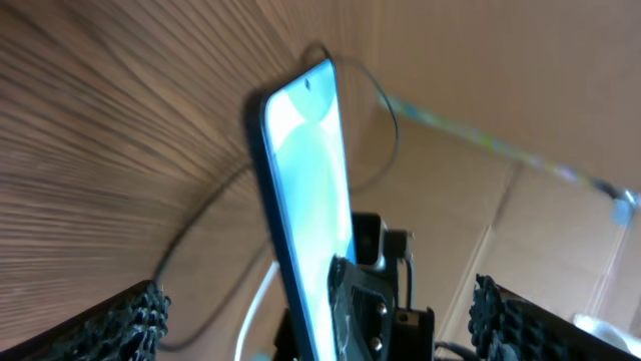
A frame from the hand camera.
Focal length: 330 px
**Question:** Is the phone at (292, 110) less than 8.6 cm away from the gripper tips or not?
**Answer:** Yes

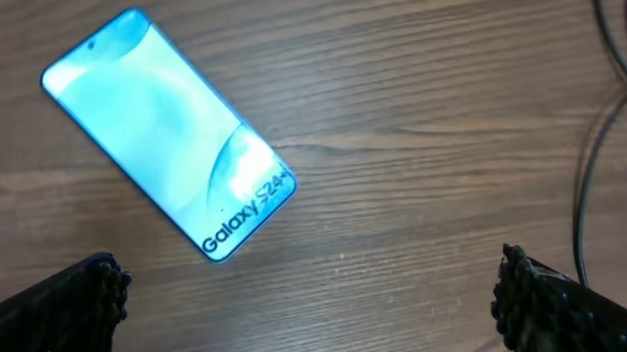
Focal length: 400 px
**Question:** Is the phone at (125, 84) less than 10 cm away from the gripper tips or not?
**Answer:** No

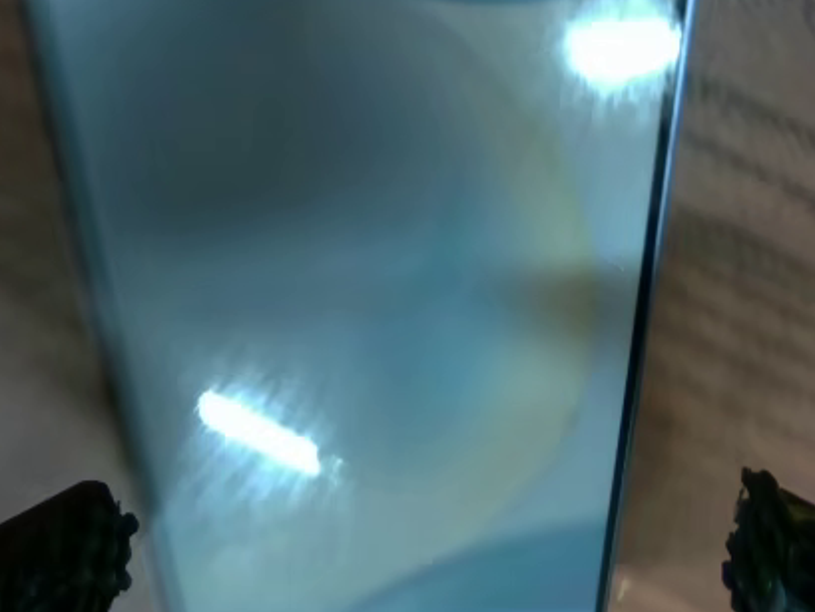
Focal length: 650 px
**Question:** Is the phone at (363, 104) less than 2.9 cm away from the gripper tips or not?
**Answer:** No

